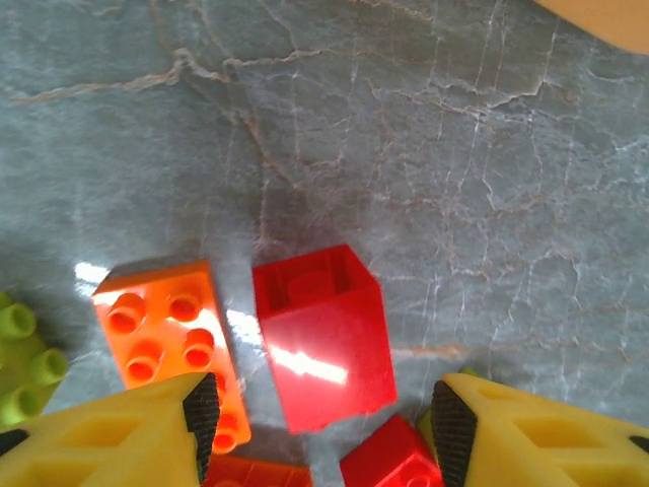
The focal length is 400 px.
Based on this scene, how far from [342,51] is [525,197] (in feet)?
0.256

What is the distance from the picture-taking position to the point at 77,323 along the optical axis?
4.66 inches

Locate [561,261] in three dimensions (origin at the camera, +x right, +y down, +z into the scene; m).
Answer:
(0.089, 0.006, 0.146)

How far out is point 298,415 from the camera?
106mm

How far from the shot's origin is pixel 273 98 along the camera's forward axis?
0.109 metres

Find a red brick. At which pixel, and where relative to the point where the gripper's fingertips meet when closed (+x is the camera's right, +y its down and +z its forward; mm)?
(325, 340), offset (0, -11, 6)

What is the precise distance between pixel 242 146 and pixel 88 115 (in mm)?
40

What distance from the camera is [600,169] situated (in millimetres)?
136

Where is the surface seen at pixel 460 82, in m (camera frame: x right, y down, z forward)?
(0.042, -0.048, 0.117)

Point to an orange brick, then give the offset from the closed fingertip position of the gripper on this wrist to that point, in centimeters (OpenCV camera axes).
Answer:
[167,336], offset (-4.5, -0.8, 2.1)

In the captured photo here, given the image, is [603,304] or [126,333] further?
[603,304]

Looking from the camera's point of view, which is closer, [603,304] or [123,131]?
[123,131]

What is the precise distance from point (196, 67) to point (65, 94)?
33 mm

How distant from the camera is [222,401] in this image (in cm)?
12.3

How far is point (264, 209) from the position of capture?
118 millimetres

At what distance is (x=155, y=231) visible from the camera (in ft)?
0.375

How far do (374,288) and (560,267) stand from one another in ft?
0.295

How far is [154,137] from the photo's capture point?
0.348ft

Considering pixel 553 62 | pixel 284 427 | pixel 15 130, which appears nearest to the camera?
pixel 15 130
